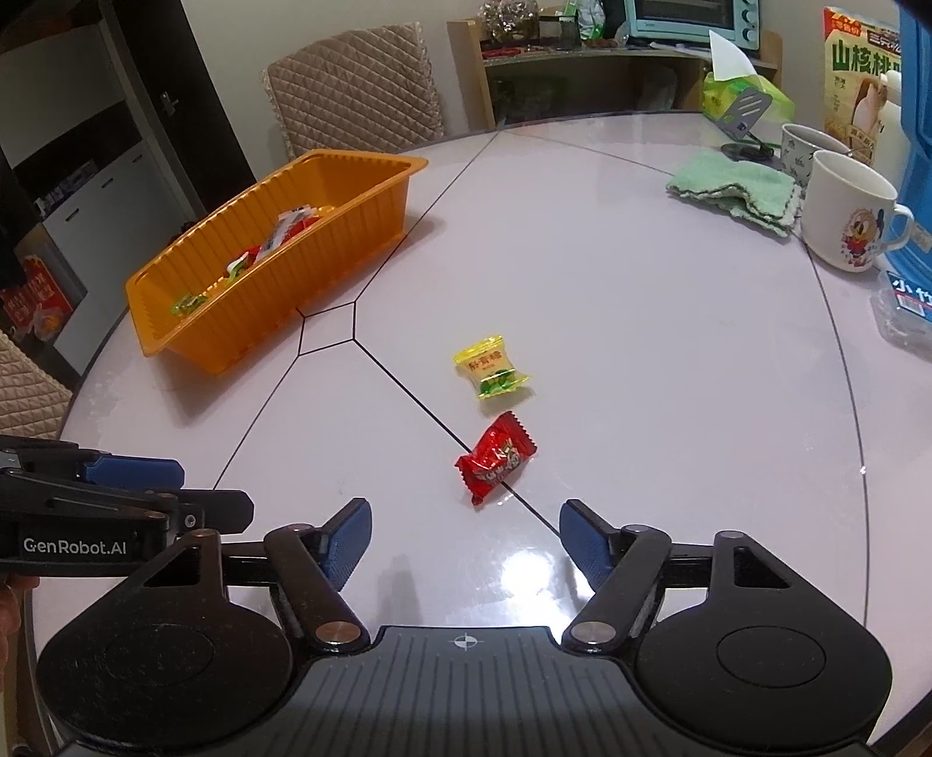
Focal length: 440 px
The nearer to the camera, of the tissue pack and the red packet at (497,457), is the red packet.
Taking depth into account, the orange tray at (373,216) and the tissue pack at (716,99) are 20.9 inches apart.
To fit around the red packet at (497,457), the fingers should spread 0.9 inches.
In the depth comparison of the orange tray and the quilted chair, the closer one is the orange tray.
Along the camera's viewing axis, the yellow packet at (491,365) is 9.5 inches out.
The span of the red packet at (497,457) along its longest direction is 1.5 inches.
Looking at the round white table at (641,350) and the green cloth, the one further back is the green cloth.
